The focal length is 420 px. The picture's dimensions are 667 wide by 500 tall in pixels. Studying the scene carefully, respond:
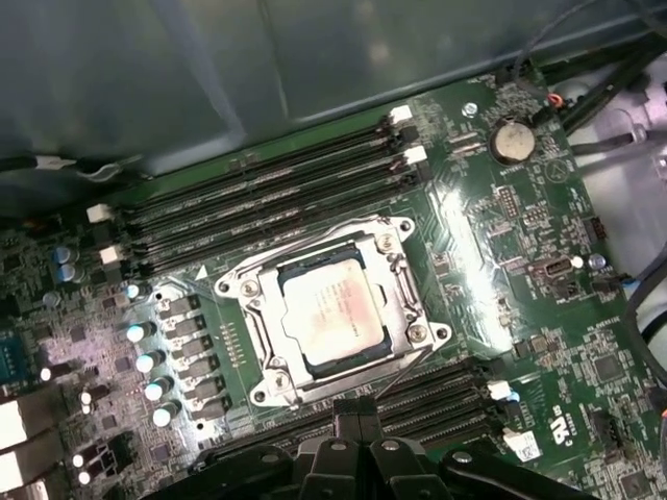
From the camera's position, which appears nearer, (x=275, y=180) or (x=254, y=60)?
(x=254, y=60)

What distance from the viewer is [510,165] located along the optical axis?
0.210m

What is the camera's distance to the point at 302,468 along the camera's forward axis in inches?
4.09

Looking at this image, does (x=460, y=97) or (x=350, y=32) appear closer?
(x=350, y=32)

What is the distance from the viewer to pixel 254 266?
0.199m

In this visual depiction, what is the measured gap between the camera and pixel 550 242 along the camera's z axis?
0.209m

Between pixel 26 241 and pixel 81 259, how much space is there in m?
0.029

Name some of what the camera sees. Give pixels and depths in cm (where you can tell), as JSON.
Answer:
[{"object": "cpu cover", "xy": [388, 273], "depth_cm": 19.9}, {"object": "thin wire locking lever", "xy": [404, 371]}]

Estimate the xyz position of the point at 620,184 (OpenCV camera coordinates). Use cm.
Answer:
(16.1, -3.9, 22.7)

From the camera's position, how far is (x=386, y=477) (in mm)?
93

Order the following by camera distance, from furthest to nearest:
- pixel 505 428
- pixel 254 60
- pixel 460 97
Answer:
pixel 460 97 > pixel 505 428 > pixel 254 60

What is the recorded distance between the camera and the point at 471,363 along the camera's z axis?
0.200m

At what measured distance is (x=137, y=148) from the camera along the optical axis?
0.180m

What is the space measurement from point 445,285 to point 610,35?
0.545ft

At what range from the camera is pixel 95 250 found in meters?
0.202

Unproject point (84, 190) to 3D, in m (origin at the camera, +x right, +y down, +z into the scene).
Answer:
(-0.117, -0.030, 0.194)

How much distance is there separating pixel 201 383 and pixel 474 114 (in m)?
0.190

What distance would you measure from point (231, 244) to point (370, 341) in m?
0.082
